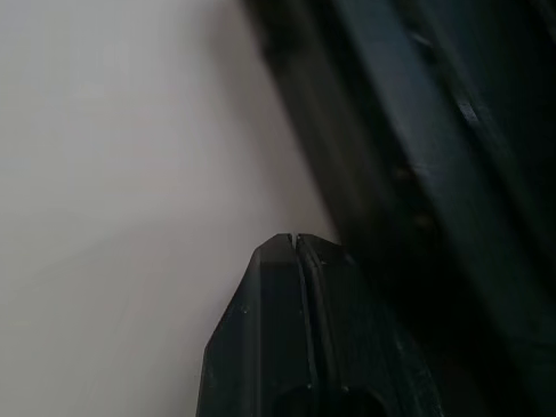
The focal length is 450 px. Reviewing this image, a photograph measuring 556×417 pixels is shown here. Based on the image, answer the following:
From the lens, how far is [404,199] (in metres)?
0.074

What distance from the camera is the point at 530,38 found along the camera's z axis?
0.320 ft

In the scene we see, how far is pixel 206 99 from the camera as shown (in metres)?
0.110

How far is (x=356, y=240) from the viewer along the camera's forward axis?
0.090 meters

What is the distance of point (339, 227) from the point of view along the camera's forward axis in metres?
0.096

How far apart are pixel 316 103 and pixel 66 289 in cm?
6.3

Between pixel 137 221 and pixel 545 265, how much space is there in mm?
75

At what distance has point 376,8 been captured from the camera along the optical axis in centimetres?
8.4

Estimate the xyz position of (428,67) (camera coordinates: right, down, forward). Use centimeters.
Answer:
(2.7, -2.5, 8.1)

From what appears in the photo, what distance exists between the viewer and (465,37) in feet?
0.291

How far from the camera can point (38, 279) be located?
8.8cm

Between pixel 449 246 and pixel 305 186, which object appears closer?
pixel 449 246

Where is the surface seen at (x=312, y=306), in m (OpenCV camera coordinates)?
(0.005, 0.015, 0.068)

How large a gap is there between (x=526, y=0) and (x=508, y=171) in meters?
0.049

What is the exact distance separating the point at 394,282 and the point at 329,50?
43 mm

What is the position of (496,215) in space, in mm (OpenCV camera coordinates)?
(35, 1, 74)

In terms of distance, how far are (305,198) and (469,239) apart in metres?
0.042

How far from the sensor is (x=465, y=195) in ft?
0.246

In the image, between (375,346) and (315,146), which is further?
(315,146)

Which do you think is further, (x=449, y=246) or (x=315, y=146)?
(x=315, y=146)

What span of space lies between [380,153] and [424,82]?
0.016 metres
